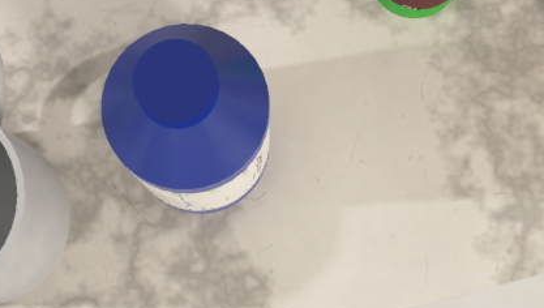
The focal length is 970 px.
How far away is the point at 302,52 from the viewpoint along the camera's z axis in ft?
1.586

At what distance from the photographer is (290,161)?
0.475m

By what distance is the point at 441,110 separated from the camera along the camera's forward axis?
0.479m

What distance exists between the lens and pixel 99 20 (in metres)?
0.486

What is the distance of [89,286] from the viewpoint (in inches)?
18.29

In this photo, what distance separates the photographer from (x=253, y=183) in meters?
0.454
